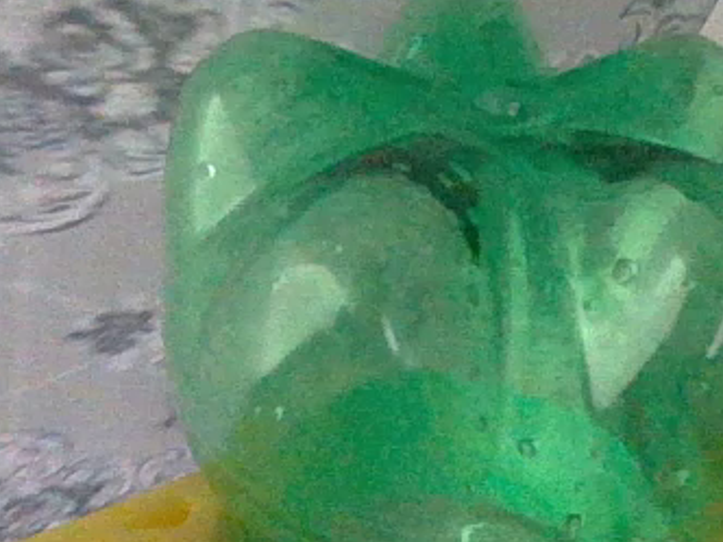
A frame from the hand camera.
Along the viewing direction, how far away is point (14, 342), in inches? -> 6.1 inches.
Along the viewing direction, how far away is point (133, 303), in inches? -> 6.2 inches.
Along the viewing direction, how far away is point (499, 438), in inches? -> 2.7 inches.
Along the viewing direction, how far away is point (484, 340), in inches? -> 2.7 inches.
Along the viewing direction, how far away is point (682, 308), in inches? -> 2.7 inches.
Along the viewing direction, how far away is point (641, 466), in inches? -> 2.8 inches.
